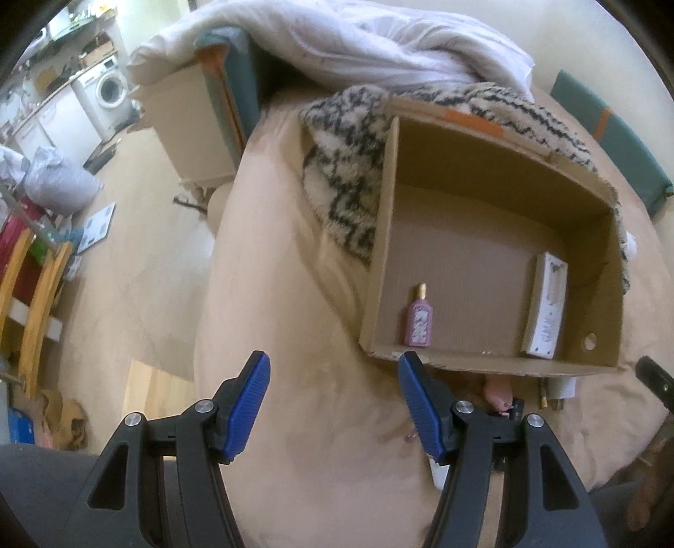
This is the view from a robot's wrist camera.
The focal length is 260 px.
pixel (x=317, y=210) or pixel (x=380, y=259) in front ... Pixel (x=380, y=259).
range to pixel (x=444, y=287) ... 251 mm.
camera range to pixel (x=502, y=115) ... 310 mm.
farthest of pixel (x=151, y=357) and pixel (x=418, y=149) ... Pixel (x=151, y=357).
pixel (x=179, y=164) z distance from camera ... 738 mm.
